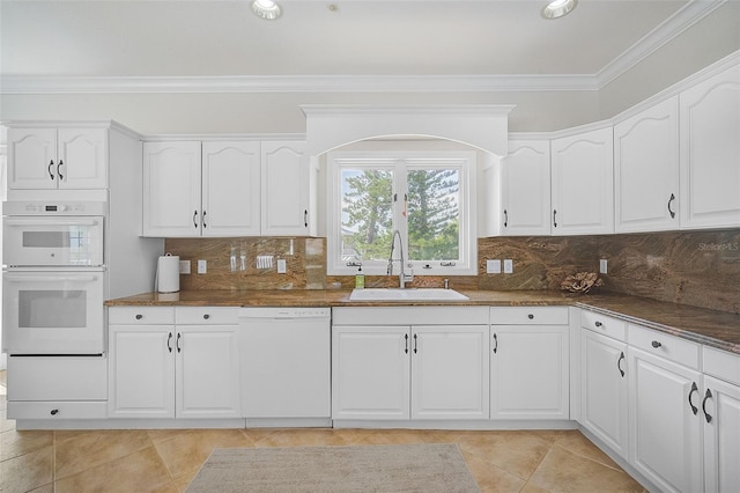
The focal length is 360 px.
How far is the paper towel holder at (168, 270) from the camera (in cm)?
288.7
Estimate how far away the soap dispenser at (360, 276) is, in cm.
302.3
